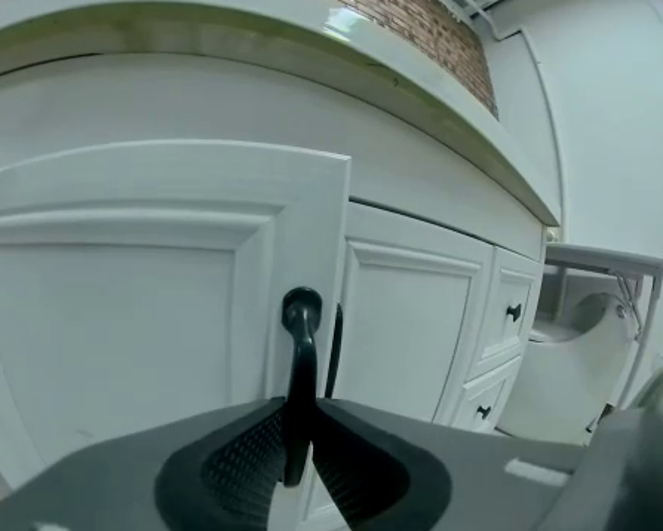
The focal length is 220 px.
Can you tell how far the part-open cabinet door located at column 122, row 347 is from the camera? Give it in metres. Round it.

0.11

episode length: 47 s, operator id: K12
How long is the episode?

The episode is 47 s long.

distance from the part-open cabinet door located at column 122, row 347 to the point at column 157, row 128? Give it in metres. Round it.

0.16

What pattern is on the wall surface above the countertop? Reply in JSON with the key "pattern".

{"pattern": "brick"}

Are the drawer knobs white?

No, they're black.

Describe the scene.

A gripper with dark, textured fingers is at the black handle of a white cabinet door. More white cabinetry with black hardware sits under a light countertop, with a brick-patterned surface above it. On the right there is a white chair-like object and a grey-edged table or similar surface.

